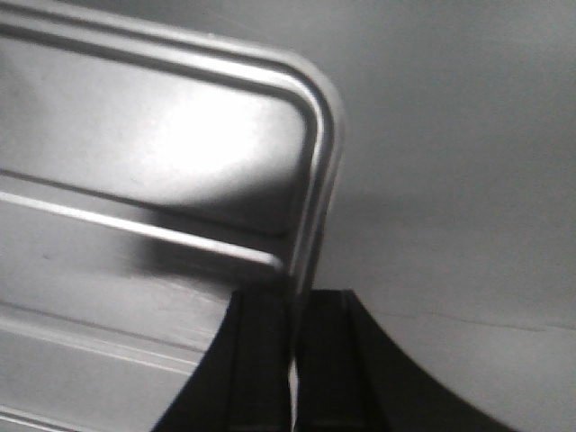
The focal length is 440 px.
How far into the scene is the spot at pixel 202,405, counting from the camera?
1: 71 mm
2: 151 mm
1
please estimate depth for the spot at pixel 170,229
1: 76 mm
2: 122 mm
2
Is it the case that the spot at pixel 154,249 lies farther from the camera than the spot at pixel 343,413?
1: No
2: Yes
2
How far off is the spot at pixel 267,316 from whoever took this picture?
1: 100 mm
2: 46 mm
1
